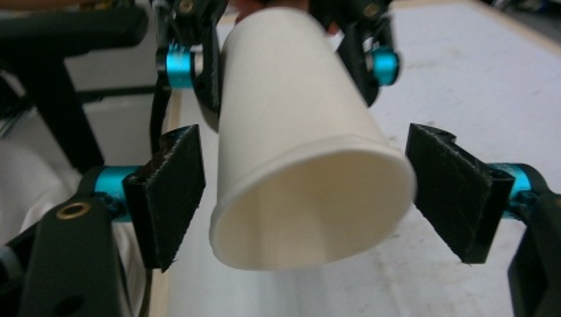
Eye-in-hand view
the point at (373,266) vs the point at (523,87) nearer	The point at (373,266).
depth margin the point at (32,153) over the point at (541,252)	9 in.
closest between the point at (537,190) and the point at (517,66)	The point at (537,190).
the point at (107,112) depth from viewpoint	47 in.
